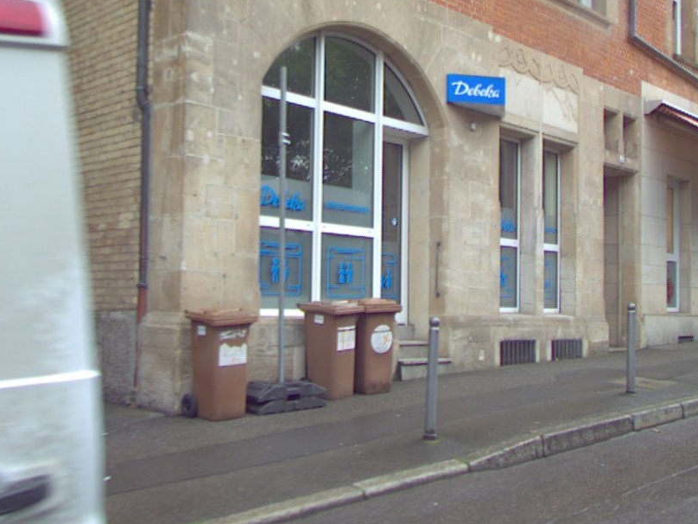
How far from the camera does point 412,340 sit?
1011cm

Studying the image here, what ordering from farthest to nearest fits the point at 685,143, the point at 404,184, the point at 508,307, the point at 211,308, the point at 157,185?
1. the point at 685,143
2. the point at 508,307
3. the point at 404,184
4. the point at 157,185
5. the point at 211,308

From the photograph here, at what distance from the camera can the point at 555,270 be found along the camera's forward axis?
42.8 feet

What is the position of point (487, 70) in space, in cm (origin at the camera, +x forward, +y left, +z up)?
(1116, -173, 233)

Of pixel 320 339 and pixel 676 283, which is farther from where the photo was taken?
pixel 676 283

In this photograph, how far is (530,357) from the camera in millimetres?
11806

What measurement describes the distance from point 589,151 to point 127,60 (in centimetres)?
752

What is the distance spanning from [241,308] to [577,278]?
279 inches

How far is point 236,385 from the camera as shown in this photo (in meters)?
7.21

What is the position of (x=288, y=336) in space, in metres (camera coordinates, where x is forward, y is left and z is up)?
(8.37, 0.60, -0.71)

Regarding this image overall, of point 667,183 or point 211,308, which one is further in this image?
point 667,183

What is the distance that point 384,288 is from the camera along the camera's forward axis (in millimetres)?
10543

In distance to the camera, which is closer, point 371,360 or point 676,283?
point 371,360

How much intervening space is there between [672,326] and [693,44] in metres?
5.04

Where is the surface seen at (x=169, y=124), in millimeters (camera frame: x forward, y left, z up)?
(7733, 1652, 1207)

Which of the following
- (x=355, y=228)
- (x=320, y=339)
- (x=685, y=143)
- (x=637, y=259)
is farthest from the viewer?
(x=685, y=143)

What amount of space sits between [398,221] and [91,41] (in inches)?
368

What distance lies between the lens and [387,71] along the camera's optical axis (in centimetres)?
1048

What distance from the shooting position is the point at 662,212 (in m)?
15.0

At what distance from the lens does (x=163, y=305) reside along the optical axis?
7.67 metres

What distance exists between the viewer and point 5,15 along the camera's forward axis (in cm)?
152

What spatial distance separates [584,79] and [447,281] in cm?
446

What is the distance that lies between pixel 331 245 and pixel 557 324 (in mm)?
4290
